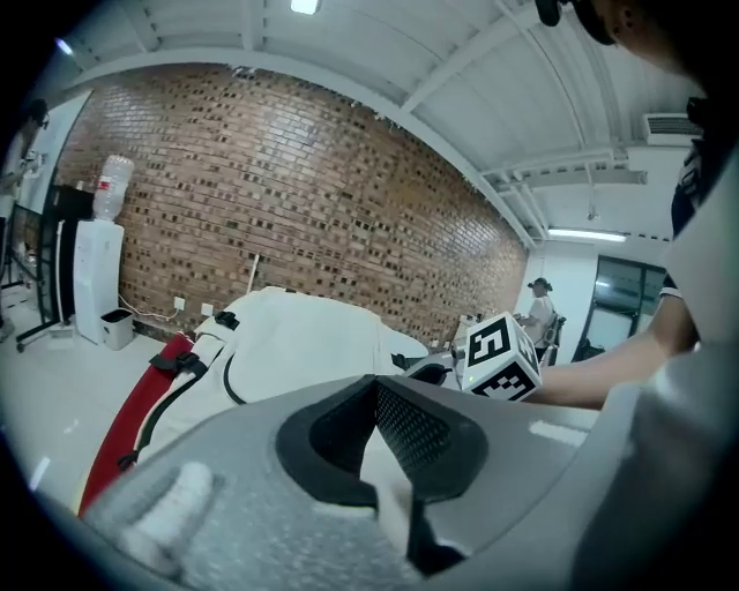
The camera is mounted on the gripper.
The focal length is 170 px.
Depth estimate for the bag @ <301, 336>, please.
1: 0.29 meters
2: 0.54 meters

1: 0.29 meters

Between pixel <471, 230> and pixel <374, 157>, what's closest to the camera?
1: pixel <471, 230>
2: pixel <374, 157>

2: pixel <374, 157>

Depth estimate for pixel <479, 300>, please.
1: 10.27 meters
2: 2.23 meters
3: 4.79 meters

2: 2.23 meters

